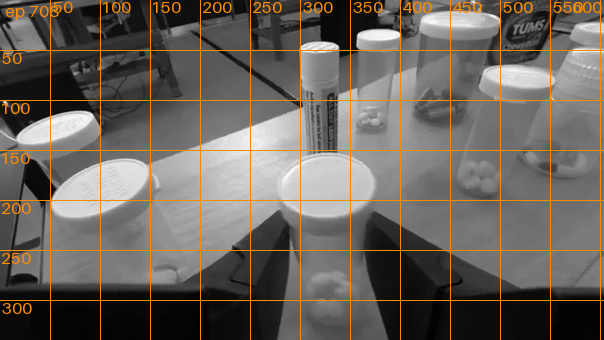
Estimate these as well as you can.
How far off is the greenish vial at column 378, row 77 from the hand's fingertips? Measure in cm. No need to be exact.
approximately 13 centimetres

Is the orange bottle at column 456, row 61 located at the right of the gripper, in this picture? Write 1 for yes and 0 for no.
1

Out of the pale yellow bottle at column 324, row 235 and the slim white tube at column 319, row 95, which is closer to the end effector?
the pale yellow bottle

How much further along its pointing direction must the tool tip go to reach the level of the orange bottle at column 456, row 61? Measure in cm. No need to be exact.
approximately 11 centimetres

